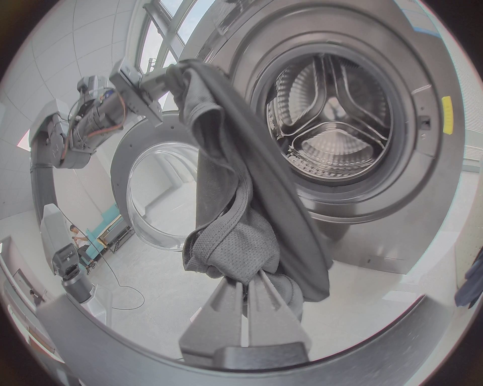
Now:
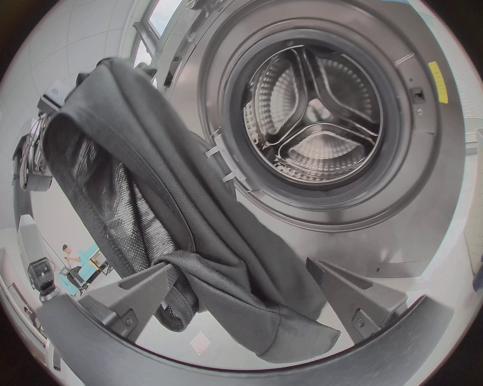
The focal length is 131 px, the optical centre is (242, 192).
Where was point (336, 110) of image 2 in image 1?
[352, 111]
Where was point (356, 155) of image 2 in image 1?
[365, 154]
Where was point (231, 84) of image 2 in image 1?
[259, 83]
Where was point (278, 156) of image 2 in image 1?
[291, 147]
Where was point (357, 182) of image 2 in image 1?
[361, 183]
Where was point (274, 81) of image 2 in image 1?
[294, 74]
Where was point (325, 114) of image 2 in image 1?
[341, 112]
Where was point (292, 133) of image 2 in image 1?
[307, 127]
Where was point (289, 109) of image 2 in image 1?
[306, 102]
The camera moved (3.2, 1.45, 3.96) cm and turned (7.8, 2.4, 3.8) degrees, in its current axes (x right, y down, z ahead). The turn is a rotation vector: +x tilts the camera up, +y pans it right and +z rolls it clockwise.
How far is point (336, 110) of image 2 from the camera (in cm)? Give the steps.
In image 1: (352, 111)
Lens distortion: too large to triangulate
Depth ~ 31.4 cm
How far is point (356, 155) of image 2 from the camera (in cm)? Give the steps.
In image 1: (365, 154)
Lens distortion: too large to triangulate
Depth ~ 35.0 cm
